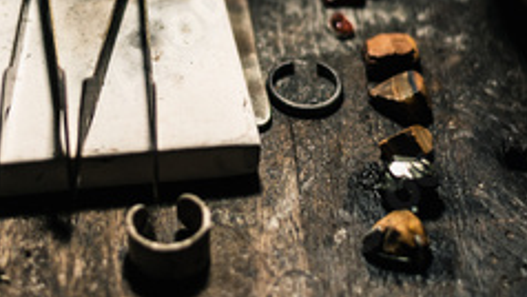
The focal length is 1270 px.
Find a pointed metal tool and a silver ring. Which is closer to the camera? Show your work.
Pointed metal tool: at (49, 58), depth ≈ 33.6 cm
Silver ring: at (171, 251), depth ≈ 30.1 cm
Depths: 30.1 < 33.6
Answer: silver ring
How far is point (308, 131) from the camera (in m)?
0.343
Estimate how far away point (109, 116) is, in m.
0.327
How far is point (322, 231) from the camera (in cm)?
32.3
